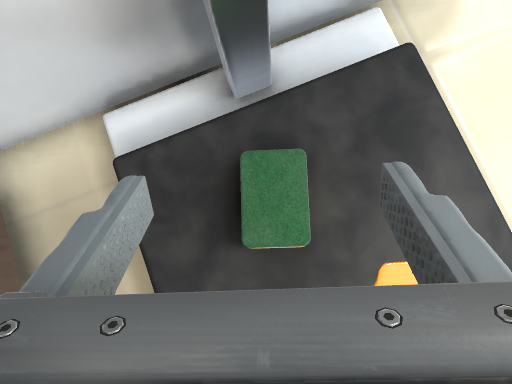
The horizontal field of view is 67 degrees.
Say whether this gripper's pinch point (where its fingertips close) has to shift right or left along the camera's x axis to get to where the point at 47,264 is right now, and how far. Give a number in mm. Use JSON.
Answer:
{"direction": "left", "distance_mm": 63}

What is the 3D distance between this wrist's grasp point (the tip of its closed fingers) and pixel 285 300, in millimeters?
93

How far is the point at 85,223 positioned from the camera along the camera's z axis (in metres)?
0.129

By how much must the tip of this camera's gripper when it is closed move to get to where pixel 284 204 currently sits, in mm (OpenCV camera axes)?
(24, 13, 202)

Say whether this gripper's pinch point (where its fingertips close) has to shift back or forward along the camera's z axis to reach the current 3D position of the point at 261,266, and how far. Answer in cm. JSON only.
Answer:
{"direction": "forward", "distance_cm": 22.5}

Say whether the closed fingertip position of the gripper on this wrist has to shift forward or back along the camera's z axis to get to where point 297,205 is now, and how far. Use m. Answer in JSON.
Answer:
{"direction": "forward", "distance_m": 0.201}

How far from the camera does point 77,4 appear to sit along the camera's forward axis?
337 mm

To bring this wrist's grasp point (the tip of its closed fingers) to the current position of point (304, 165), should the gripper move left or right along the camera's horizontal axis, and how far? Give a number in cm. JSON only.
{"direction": "right", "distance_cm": 4.4}

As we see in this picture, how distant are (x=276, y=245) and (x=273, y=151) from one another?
0.299 feet

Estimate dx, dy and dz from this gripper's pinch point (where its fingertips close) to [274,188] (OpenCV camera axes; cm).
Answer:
(1.5, -0.2, 20.5)

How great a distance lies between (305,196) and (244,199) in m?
0.058

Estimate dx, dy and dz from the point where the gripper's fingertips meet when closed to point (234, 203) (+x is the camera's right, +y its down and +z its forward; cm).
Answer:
(-2.5, 1.3, 23.7)

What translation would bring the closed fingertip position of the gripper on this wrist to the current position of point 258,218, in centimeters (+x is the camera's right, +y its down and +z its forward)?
(-0.1, 2.6, 20.1)

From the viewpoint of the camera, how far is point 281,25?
485 mm

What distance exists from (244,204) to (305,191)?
60 mm

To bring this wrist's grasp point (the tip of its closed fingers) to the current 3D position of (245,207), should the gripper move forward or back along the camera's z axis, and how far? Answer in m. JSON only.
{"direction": "forward", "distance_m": 0.204}

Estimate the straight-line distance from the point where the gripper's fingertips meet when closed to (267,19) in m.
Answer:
0.235

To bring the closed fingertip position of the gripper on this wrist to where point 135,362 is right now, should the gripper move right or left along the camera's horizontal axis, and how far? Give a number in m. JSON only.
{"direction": "left", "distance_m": 0.023}

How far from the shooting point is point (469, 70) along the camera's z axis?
1.617 feet

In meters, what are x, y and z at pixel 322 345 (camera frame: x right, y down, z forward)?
(0.011, 0.026, 0.064)
